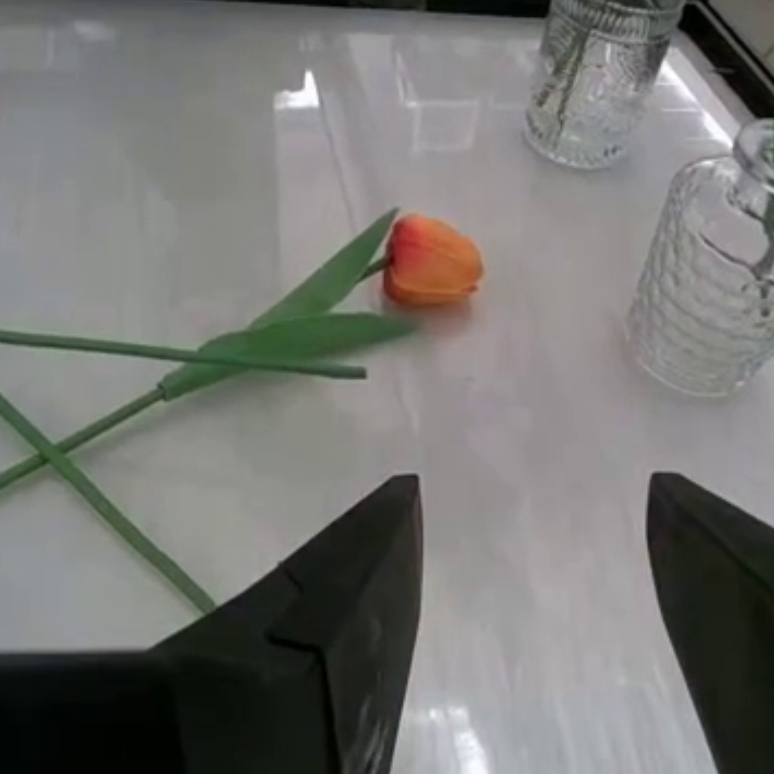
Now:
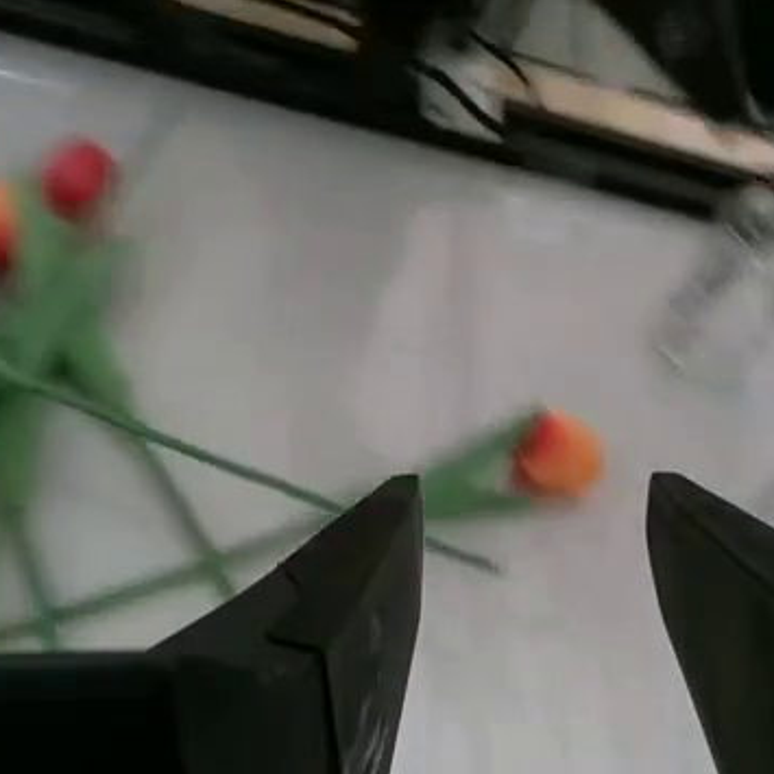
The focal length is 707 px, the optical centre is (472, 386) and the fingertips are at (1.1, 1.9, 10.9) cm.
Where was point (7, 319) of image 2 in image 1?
out of view
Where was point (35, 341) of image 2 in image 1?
out of view
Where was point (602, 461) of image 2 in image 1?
[481, 263]
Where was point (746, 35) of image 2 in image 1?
out of view
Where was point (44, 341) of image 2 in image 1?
out of view
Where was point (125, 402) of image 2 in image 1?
out of view
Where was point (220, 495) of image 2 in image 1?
[43, 380]
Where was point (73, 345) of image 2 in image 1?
out of view
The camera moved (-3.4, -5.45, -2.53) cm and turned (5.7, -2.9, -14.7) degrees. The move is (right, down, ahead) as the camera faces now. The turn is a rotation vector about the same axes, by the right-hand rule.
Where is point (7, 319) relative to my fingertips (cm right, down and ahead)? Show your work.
Same point in image 1: out of view, so can't triangulate
Depth ≈ 28.4 cm
Right of the camera ≈ -18.9 cm
Down from the camera ≈ -2.7 cm
From the fingertips = (right, down, depth) - fingertips = (-18.9, -2.7, 28.4) - (1.1, 1.9, 10.9) = (-20.0, -4.6, 17.5) cm
Is that point where the fingertips would close? no
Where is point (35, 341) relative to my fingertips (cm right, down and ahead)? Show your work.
Same point in image 1: out of view, so can't triangulate
Depth ≈ 28.1 cm
Right of the camera ≈ -17.6 cm
Down from the camera ≈ -1.8 cm
From the fingertips = (right, down, depth) - fingertips = (-17.6, -1.8, 28.1) - (1.1, 1.9, 10.9) = (-18.7, -3.7, 17.2) cm
Is that point where the fingertips would close? no
